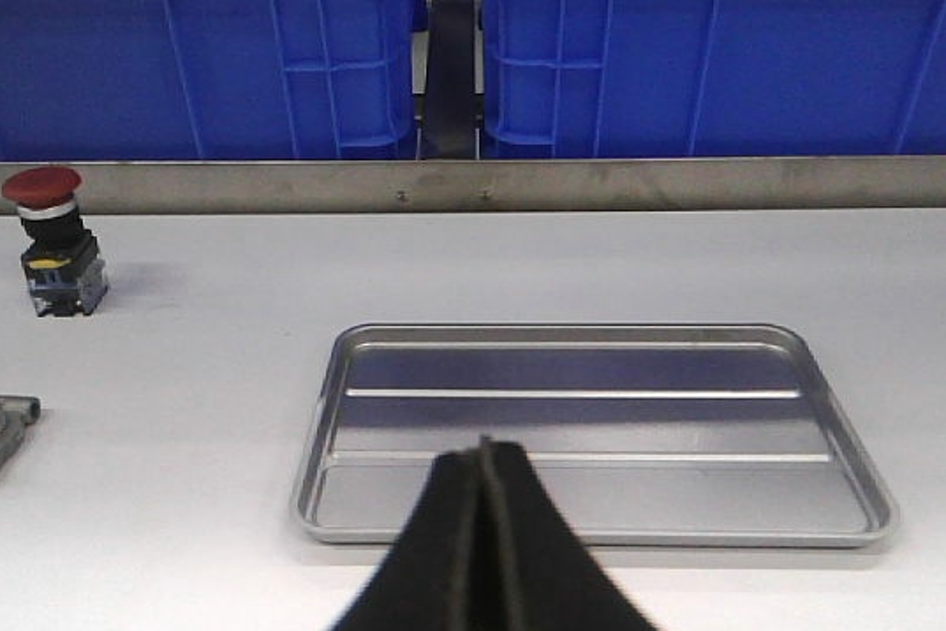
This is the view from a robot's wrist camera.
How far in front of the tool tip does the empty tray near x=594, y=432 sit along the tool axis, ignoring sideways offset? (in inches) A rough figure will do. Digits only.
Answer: 10
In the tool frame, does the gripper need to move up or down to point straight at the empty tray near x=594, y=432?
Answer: down
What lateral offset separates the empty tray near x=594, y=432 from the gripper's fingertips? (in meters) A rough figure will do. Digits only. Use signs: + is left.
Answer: -0.05
